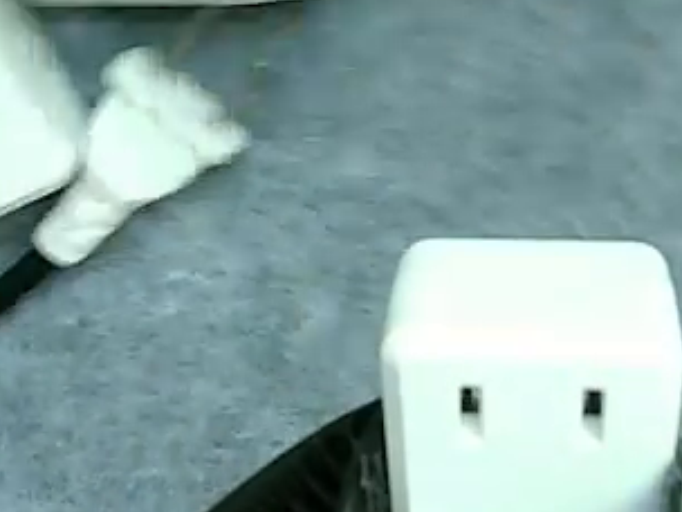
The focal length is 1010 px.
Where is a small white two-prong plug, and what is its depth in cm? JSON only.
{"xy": [160, 129], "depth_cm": 17.1}
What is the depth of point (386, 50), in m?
0.173
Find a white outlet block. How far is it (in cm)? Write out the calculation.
Pixel: (535, 355)
Endpoints: (389, 451), (674, 451)
Span in pixels = 674 - 389 = 285 px
Real span ≈ 3.3 cm
Distance from the camera = focal length * real span / span in pixels = 1010 * 3.3 / 285 = 11.7 cm
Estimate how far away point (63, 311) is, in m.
0.192
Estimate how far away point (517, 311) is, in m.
0.114
